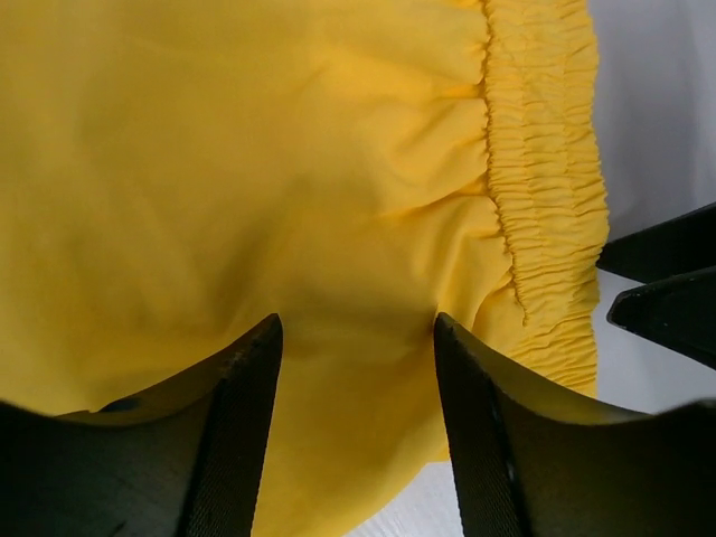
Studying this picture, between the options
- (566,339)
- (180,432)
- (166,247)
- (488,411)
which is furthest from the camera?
(566,339)

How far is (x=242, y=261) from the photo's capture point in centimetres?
13.9

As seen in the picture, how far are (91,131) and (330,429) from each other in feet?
0.391

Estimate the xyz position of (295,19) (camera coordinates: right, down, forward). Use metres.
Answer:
(-0.019, -0.075, 0.132)

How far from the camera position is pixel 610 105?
216 millimetres

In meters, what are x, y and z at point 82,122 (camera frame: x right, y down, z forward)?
(-0.078, -0.041, 0.122)

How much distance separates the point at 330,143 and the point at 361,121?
0.042ft

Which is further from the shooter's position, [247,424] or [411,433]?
[411,433]

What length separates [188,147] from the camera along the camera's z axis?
0.428 ft

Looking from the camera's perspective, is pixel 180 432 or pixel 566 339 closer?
pixel 180 432

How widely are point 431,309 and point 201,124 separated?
95mm

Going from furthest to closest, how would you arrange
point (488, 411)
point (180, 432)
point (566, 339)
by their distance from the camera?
point (566, 339) > point (488, 411) > point (180, 432)

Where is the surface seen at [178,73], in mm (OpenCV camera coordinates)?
(-52, -57, 126)

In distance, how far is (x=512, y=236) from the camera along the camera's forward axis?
155mm

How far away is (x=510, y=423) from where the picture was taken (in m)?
0.074

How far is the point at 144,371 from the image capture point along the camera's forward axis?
135mm

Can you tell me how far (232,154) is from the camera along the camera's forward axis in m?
0.134

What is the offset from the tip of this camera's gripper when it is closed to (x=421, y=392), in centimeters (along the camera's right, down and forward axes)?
(2.4, 2.6, 0.5)

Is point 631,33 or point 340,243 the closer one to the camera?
point 340,243

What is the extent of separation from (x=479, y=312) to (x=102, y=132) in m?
0.133

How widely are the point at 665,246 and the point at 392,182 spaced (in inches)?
4.74

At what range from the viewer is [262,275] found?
0.140 meters

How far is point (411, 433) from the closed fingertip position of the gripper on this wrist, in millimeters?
46

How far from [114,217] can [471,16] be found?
0.130 meters

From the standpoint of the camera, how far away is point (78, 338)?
0.130 m

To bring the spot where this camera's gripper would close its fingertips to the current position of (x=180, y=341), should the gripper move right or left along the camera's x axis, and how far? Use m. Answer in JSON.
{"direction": "left", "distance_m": 0.055}

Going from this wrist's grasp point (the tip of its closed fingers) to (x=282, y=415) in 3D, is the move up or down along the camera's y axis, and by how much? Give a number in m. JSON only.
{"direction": "down", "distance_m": 0.033}
